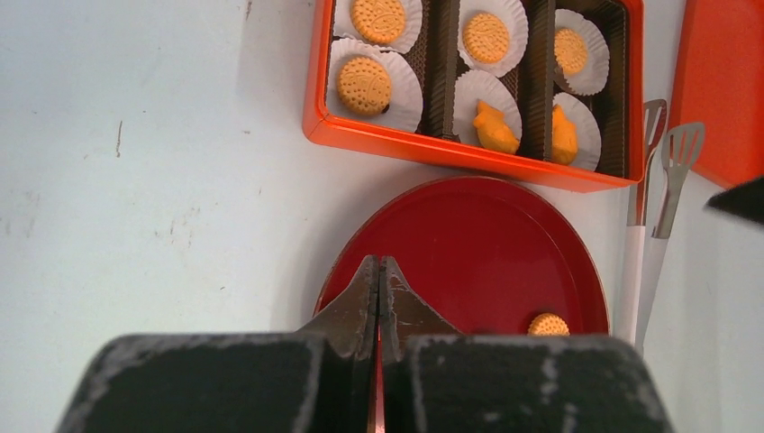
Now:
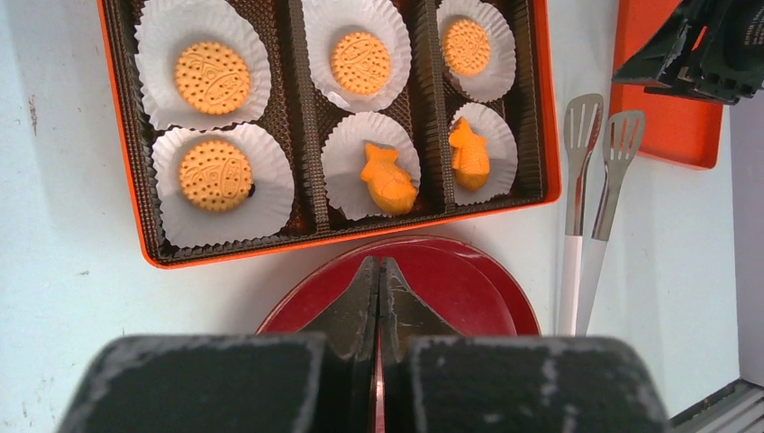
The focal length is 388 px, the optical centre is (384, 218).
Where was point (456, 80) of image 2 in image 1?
[560, 71]
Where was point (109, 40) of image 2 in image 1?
out of view
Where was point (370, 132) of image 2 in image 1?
[484, 93]
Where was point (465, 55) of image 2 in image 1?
[567, 56]
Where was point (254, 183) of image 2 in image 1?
[389, 103]
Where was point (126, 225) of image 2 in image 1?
[287, 105]
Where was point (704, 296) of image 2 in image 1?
out of view
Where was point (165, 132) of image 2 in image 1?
[340, 38]
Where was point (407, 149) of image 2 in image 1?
[513, 113]
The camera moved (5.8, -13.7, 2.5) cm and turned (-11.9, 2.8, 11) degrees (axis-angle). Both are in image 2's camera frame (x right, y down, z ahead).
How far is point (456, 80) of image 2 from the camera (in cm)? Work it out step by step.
Same point in image 1: (560, 71)
Lens distortion: small
Without the rotation = (560, 71) rotated by (11.9, -2.8, -11) degrees = (515, -60)
Disparity in y = -60 - 80 = -140 px
Pixels from centre = -60 - 218 = -278 px
Depth = (focal length · move down - pixels from centre · move ahead) / disparity = (388 · (-13.7) - (-278) · 2.5) / (-140) = (-5315.6 - (-695)) / (-140) = -4620.6 / (-140) = 33.0 cm
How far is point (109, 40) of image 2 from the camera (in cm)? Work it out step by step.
Same point in image 1: out of view, so can't triangulate
Depth by eye ≈ 20.1 cm
